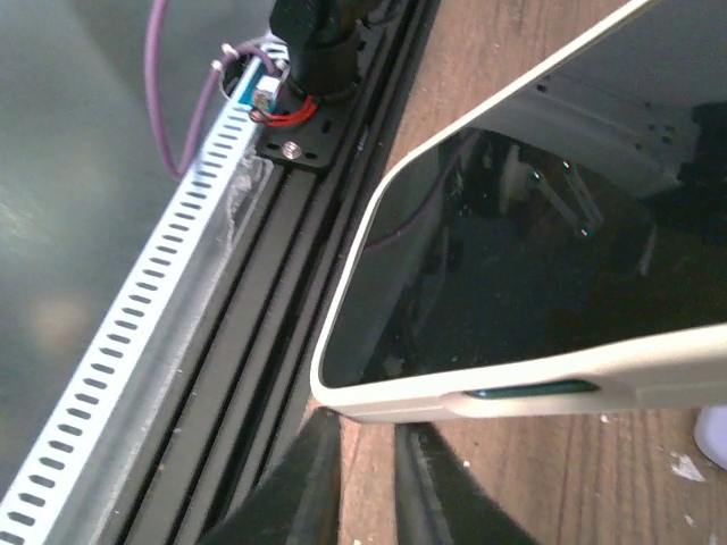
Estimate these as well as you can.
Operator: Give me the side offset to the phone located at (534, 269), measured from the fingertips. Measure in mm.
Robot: It's 26 mm to the right.
